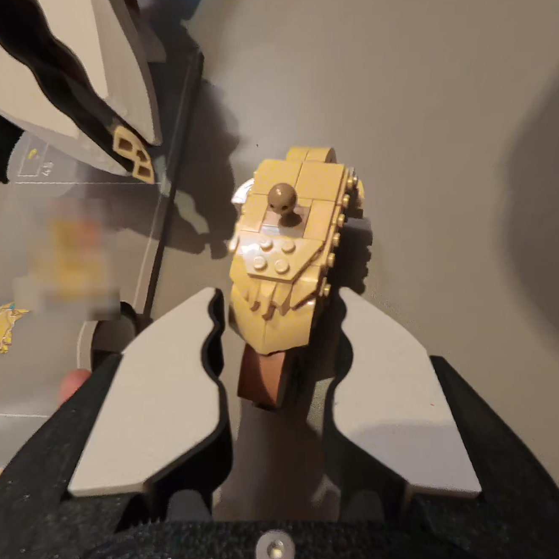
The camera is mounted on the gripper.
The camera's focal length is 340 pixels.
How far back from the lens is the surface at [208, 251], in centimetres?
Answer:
19.5 cm
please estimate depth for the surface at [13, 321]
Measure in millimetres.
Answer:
164 mm
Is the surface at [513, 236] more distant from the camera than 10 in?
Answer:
No
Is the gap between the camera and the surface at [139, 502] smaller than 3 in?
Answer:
Yes
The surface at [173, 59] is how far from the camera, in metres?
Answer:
0.244 m
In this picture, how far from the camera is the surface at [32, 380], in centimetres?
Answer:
15.3 cm
